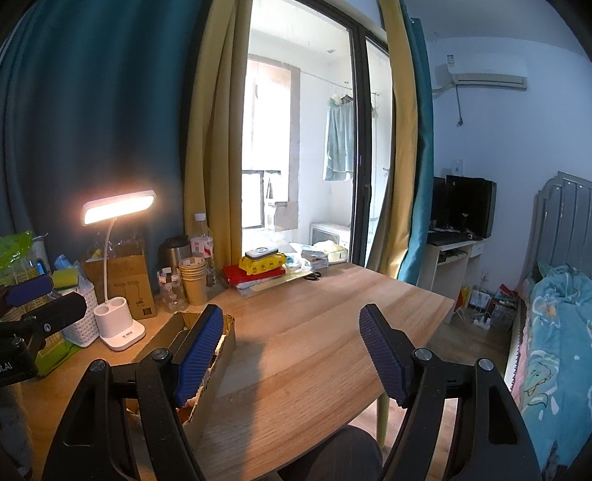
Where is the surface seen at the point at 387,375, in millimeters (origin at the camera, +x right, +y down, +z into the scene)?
(36, 51, 75)

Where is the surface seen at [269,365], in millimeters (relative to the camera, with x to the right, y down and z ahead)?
(-47, 223, 378)

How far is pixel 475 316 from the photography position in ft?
4.929

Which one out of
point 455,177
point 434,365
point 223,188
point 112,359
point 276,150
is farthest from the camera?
point 276,150

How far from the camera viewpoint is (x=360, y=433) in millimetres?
250

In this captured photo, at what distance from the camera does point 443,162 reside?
172.7 centimetres

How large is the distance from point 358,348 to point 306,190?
240.2 cm

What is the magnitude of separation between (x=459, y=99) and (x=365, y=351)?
2319 millimetres

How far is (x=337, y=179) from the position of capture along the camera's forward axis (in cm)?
209.6

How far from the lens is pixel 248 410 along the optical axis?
27.6 centimetres

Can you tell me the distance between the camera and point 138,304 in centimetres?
46.0

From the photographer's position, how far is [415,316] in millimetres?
502

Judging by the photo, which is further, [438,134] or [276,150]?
[276,150]

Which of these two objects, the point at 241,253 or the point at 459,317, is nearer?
the point at 241,253

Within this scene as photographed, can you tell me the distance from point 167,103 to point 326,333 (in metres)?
0.696

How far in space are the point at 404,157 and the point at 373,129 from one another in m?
0.374

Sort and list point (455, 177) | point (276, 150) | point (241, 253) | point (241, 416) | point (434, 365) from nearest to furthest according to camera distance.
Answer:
1. point (434, 365)
2. point (241, 416)
3. point (241, 253)
4. point (455, 177)
5. point (276, 150)

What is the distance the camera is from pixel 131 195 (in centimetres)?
31.6

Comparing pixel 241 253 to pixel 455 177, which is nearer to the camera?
pixel 241 253

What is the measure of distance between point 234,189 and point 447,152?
195.6 centimetres

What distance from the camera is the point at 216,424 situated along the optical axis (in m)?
0.241

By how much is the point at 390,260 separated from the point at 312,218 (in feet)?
5.374

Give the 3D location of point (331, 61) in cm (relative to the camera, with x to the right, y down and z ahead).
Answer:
(29.2, -142.5, 146.5)
